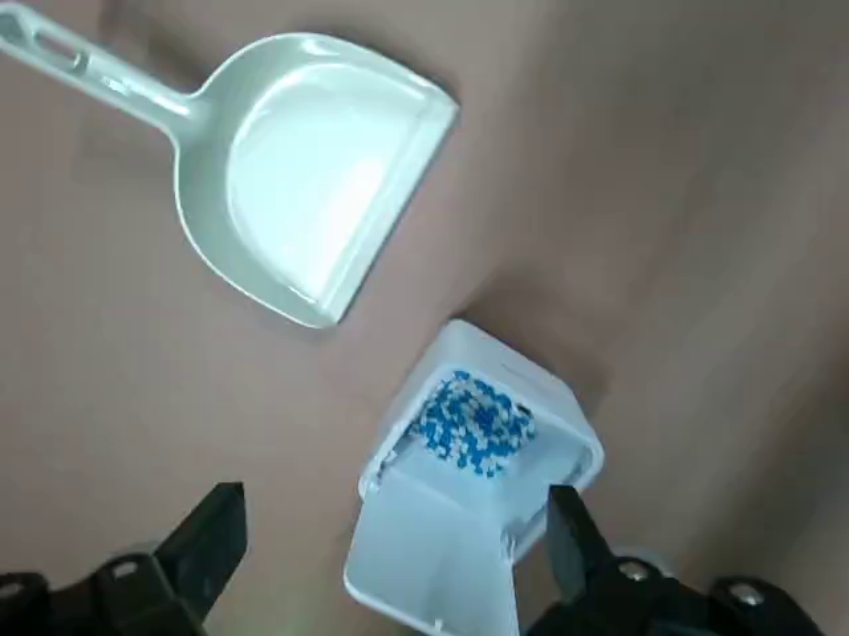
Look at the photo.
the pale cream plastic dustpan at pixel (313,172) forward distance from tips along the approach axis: 316 mm
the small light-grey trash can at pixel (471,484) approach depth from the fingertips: 335 mm
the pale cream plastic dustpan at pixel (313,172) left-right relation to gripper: left
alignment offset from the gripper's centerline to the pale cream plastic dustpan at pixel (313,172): left 97 mm / up 146 mm
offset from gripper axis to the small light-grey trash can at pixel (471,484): right 47 mm / down 150 mm
